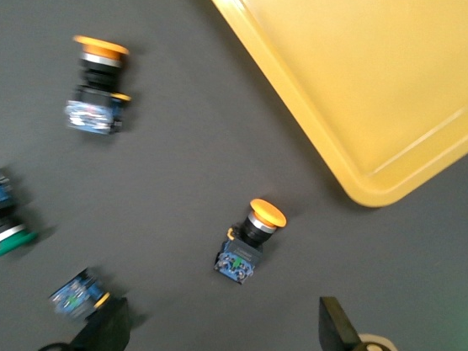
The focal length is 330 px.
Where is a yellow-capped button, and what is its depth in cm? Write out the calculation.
Pixel: (265, 211)
Edge pixels: (250, 202), (284, 225)
Apparent size = √((284 − 250)² + (225 − 202)²) = 41 px
Actual size ≈ 3.8 cm
Depth = focal length × actual size ÷ apparent size = 330 × 3.8 ÷ 41 = 30.6 cm
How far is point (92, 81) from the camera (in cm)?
28.0
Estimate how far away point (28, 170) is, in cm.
31.7
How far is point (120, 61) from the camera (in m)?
0.29
